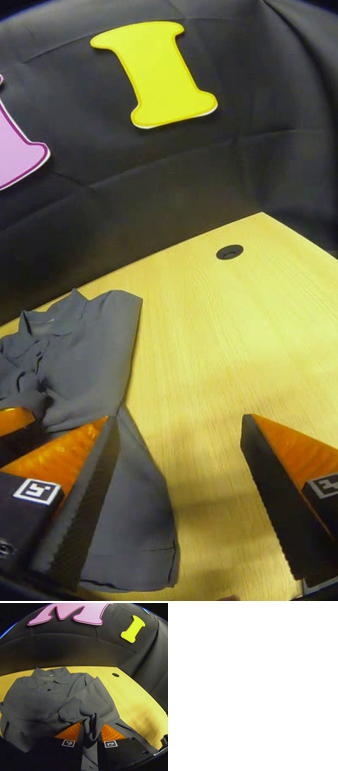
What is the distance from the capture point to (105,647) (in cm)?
39.2

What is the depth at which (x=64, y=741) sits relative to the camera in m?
0.063

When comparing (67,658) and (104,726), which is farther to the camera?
(67,658)

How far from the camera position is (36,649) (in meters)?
0.273

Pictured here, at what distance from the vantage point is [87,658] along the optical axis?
44.2 cm

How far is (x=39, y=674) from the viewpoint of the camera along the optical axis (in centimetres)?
33.6

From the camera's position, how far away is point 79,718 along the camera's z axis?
16.3 cm

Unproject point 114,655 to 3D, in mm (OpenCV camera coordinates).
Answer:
(211, -263, 465)

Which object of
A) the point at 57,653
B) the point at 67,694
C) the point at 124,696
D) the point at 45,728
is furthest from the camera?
the point at 57,653

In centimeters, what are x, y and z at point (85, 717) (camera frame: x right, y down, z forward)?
(0.3, 8.3, 16.2)

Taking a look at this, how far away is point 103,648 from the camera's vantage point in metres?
0.396

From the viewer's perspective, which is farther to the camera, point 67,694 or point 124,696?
point 124,696

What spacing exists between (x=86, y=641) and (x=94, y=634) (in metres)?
0.067

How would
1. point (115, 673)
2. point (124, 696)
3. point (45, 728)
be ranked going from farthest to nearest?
point (115, 673) > point (124, 696) > point (45, 728)

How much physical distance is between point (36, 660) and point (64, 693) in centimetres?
28.4

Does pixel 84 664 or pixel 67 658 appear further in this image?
pixel 84 664

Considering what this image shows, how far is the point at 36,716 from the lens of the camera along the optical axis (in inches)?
6.53

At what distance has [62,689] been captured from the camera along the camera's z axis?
0.937 ft

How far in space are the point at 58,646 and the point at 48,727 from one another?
15.16 inches

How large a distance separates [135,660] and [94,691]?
577 mm

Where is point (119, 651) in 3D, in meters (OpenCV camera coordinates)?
(0.243, -0.295, 0.435)

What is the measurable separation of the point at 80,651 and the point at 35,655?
256 millimetres

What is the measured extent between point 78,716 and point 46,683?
22.9 cm
